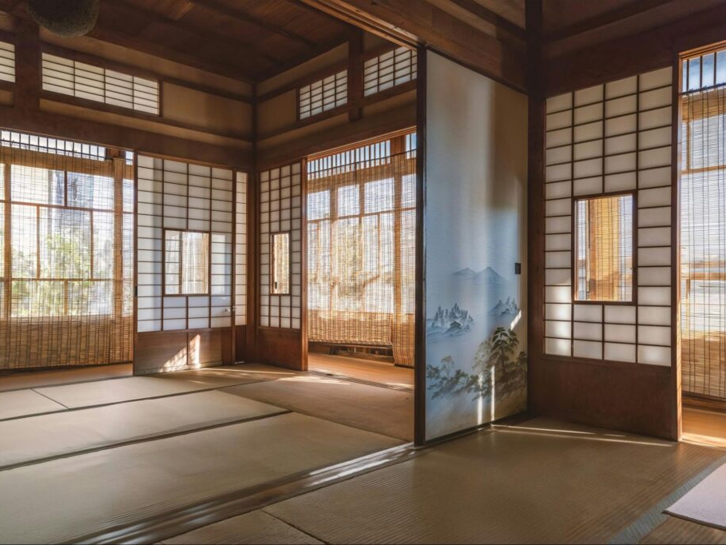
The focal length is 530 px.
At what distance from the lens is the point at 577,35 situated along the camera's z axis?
390 cm

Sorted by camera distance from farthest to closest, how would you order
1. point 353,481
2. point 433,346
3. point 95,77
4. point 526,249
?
point 95,77 → point 526,249 → point 433,346 → point 353,481

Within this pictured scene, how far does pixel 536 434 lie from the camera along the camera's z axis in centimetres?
353

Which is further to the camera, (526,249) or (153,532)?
(526,249)

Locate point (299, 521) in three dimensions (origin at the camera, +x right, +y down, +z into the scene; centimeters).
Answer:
(-26, 103, 218)

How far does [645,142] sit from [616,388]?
5.53 feet

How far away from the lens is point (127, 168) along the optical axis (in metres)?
6.48

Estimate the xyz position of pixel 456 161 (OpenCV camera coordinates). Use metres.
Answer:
(0.62, -0.74, 3.51)

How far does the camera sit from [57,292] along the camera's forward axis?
231 inches

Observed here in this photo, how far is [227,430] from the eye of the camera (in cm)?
351

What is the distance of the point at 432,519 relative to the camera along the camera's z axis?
2.21 m

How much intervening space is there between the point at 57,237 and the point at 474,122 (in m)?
4.80

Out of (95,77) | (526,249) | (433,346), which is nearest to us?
(433,346)

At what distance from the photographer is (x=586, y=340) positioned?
3825mm

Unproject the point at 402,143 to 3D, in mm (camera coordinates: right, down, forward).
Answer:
(453, -1498, 6132)

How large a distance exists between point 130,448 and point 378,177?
13.8 feet

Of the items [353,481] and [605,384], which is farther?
[605,384]

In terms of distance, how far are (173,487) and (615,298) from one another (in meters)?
3.48

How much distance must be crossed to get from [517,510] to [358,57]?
4556mm

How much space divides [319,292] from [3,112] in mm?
3954

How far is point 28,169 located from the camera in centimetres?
571

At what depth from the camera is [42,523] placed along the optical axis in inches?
83.5

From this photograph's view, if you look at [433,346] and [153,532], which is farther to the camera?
[433,346]
